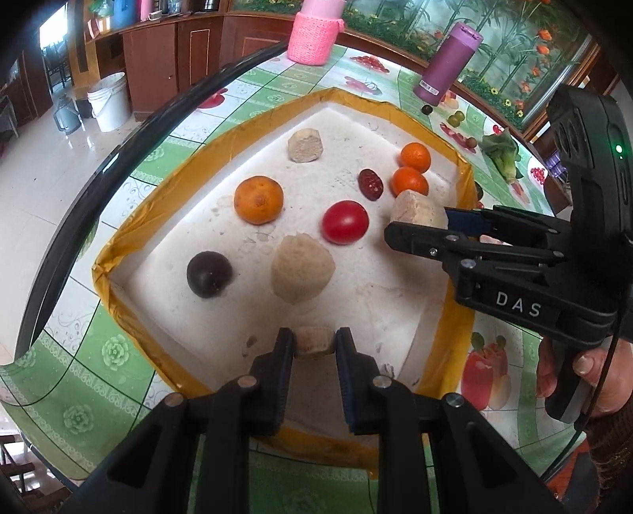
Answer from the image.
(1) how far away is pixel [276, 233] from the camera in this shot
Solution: About 16.2 cm.
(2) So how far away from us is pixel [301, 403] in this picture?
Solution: About 12.1 cm.
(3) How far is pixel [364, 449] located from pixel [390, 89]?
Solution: About 51.4 cm.
